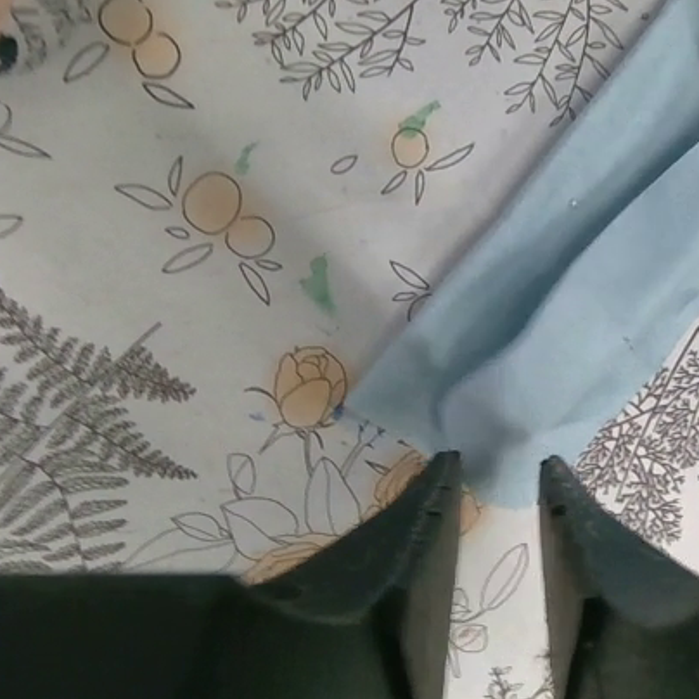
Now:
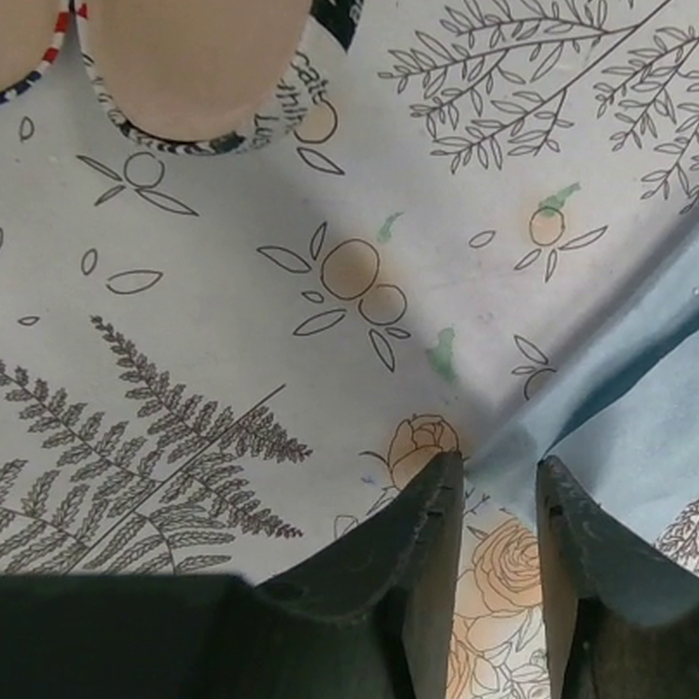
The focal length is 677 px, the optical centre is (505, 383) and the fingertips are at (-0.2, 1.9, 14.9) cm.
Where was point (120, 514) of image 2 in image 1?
[8, 461]
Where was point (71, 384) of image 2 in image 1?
out of view
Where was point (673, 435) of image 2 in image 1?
[570, 358]
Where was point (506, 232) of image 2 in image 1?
[368, 156]
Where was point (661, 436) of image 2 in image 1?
[554, 355]
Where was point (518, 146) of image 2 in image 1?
[369, 67]
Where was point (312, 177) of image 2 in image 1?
[161, 112]
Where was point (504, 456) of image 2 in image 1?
[394, 387]
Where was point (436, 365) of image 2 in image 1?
[313, 296]
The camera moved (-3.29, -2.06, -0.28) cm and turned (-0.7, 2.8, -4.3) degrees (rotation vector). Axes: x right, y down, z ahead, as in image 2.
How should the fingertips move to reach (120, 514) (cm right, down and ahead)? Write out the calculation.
Same point in image 1: (8, 461)
Lens distortion: small
With the camera's turn undone = (8, 461) rotated by (0.7, -2.8, 4.3) degrees = (-49, 415)
Disparity in x = -49 − 120 = -169 px
Pixels from centre = -49 − 505 = -554 px
Depth = (focal length × move right − pixels from centre × move ahead) / disparity = (677 × (-3.29) − (-554) × (-0.28)) / (-169) = (-2227.33 − 155.12) / (-169) = -2382.45 / (-169) = 14.1 cm
Right of the camera = (x − centre x) × depth / focal length = (120 − 505) × 14.1 / 677 = -8.0 cm
Down from the camera = (y − centre y) × depth / focal length = (514 − 383) × 14.1 / 677 = 2.7 cm
Offset = (right, down, depth) − fingertips = (-8.0, 2.7, 14.1) − (-0.2, 1.9, 14.9) = (-7.8, 0.8, -0.8) cm
Would closing now pinch that exact spot? no
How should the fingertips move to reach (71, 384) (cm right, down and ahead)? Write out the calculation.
Same point in image 1: out of view, so can't triangulate
Depth ≈ 13.1 cm
Right of the camera = (x − centre x) × depth / focal length = (71 − 505) × 13.1 / 677 = -8.4 cm
Down from the camera = (y − centre y) × depth / focal length = (384 − 383) × 13.1 / 677 = 0.0 cm
Offset = (right, down, depth) − fingertips = (-8.4, 0.0, 13.1) − (-0.2, 1.9, 14.9) = (-8.2, -1.9, -1.8) cm
Would closing now pinch that exact spot? no
